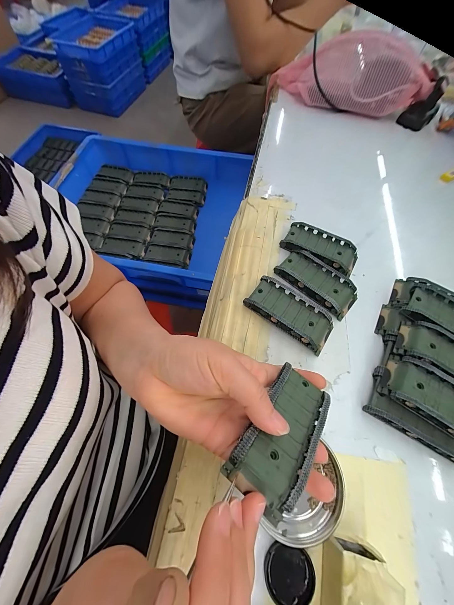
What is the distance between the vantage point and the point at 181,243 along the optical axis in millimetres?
511

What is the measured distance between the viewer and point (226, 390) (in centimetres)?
14.4

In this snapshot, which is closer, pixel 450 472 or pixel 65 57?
pixel 450 472

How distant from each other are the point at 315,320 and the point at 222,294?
108 mm

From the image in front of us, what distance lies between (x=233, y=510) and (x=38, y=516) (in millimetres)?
130

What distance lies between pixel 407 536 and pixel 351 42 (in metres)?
0.750

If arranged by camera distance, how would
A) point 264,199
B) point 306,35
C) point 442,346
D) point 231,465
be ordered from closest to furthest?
point 231,465 < point 442,346 < point 264,199 < point 306,35

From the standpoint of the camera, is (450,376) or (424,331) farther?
(424,331)

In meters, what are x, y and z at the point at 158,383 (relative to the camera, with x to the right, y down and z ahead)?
(-0.047, 0.056, 0.155)

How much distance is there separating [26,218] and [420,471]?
379 millimetres

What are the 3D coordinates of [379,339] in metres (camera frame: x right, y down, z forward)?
(0.172, 0.042, 0.254)

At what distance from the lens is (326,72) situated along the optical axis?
0.497 m

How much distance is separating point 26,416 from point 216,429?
0.390 ft

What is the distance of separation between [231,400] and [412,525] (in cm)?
18.5

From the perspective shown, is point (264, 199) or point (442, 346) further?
point (264, 199)

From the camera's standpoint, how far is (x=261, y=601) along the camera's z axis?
0.163 meters

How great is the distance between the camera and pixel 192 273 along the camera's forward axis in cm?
40.7

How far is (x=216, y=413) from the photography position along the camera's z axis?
159 mm

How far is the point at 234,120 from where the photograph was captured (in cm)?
79.6

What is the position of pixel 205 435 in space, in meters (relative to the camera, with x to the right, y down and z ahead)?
(-0.014, 0.089, 0.150)

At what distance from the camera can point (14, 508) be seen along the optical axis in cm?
13.3

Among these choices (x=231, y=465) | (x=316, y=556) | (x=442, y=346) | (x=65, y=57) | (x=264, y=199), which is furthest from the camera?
(x=65, y=57)

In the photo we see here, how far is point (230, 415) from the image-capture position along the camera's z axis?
0.532ft
